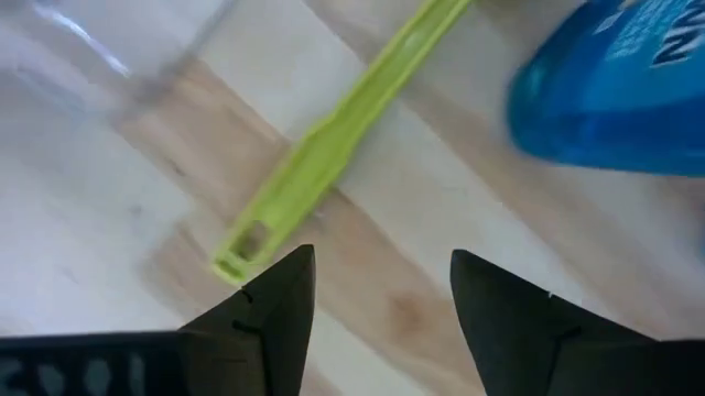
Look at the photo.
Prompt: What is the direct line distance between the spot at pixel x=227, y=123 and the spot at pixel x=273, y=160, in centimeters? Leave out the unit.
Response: 2.7

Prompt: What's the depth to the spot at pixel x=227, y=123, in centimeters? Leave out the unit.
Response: 16.2

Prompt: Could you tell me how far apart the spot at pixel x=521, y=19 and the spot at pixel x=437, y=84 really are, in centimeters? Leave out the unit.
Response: 4.6

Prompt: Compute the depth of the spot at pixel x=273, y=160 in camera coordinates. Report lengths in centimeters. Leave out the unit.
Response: 16.3

